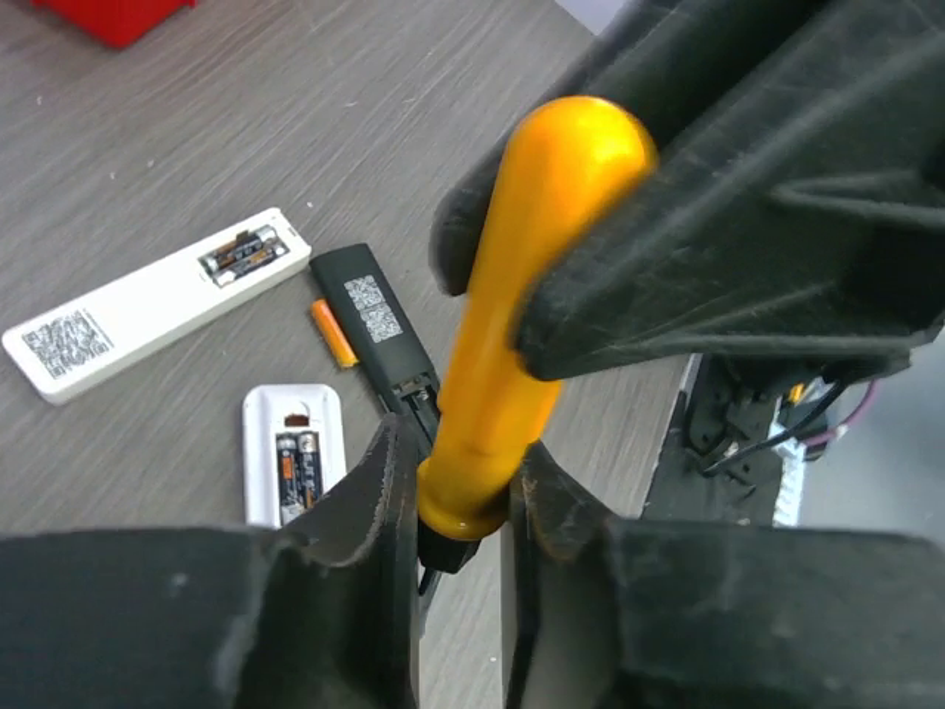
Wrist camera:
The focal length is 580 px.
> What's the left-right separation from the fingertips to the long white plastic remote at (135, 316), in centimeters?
For the long white plastic remote at (135, 316): 15.9 cm to the left.
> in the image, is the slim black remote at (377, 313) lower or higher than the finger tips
In the image, the slim black remote at (377, 313) appears higher than the finger tips.
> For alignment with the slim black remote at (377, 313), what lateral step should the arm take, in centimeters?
5.2 cm to the left or so.
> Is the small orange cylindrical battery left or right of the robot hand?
Left, as far as I can tell.
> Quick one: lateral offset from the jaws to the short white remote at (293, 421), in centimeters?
Approximately 8.8 cm to the left.
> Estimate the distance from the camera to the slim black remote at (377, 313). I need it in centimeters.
Somewhere near 34.1 cm.
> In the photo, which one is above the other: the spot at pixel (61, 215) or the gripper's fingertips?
In the photo, the spot at pixel (61, 215) is above the gripper's fingertips.
